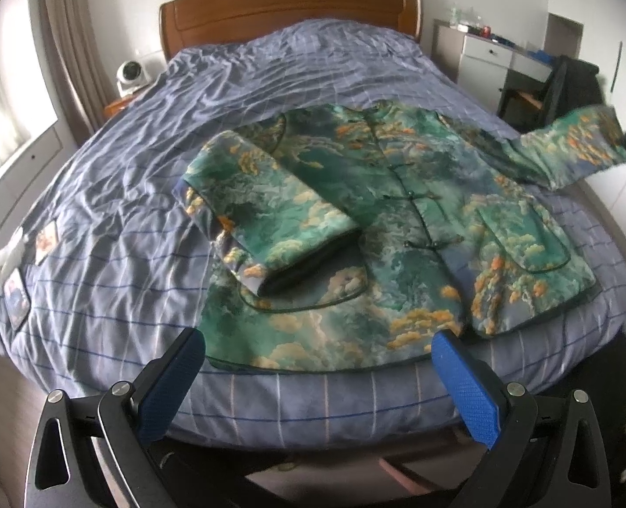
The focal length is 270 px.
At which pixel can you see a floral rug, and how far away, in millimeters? This photo doesn't show any floral rug.
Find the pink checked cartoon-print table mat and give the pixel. The camera can't see the pink checked cartoon-print table mat from here.
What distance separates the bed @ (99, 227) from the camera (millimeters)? about 401mm
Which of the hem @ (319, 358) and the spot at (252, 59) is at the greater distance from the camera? the spot at (252, 59)
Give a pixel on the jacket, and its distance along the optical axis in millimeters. (407, 235), 321mm
